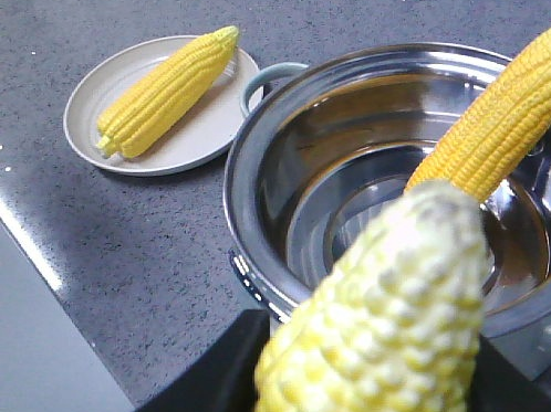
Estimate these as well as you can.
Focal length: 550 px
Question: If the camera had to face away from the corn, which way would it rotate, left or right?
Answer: Right

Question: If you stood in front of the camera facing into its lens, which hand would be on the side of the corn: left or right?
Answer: Right

